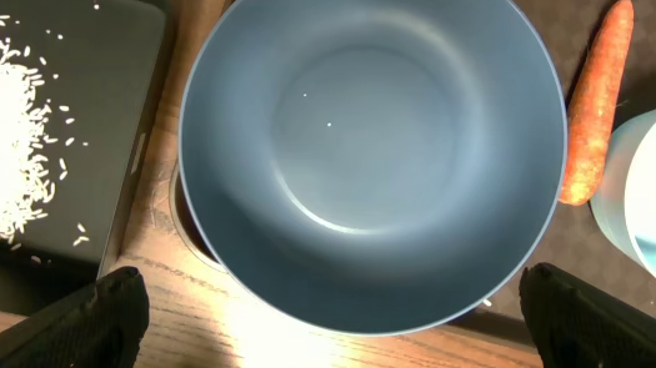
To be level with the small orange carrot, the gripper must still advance 160 mm.
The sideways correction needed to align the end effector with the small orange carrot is 160 mm right.
